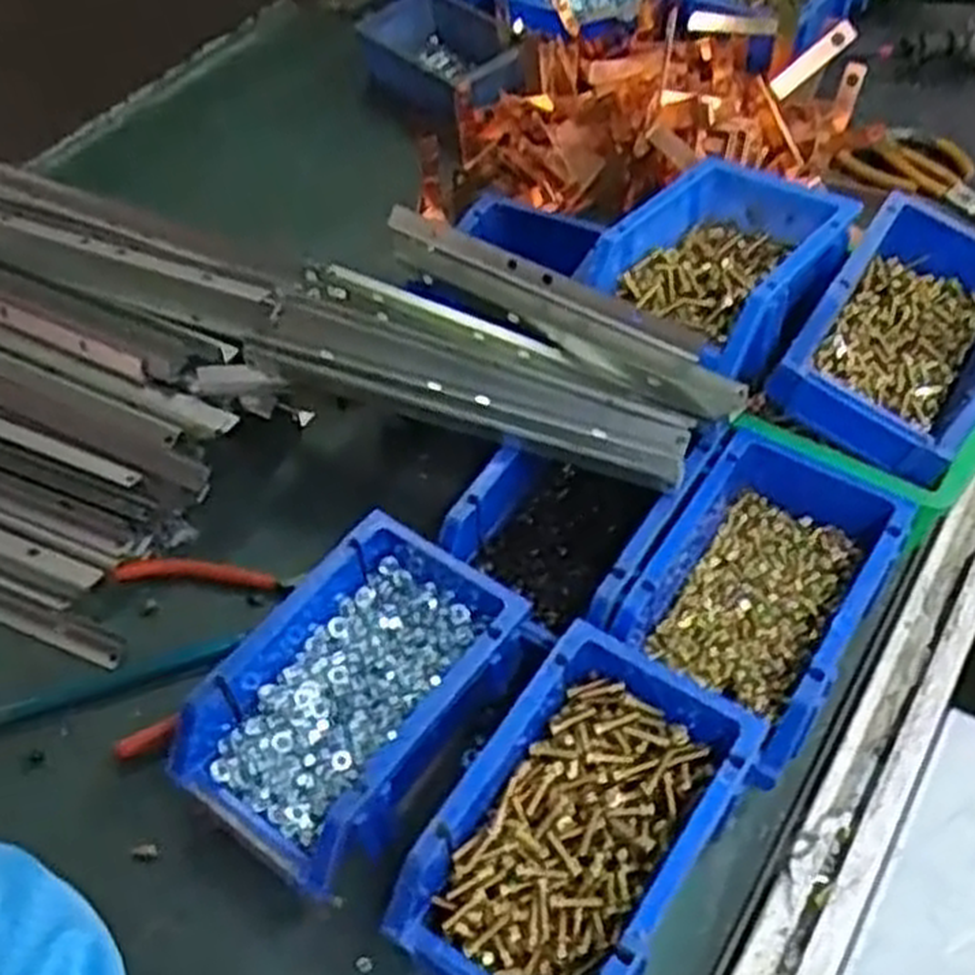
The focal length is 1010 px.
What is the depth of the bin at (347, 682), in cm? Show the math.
Endpoints: (452, 556), (238, 837)
True size ≈ 17.3 cm
Size in pixels = √((452 - 238)² + (837 - 556)²) = 353 px
Distance = focal length · true size / size in pixels = 1010 · 17.3 / 353 = 49.5 cm
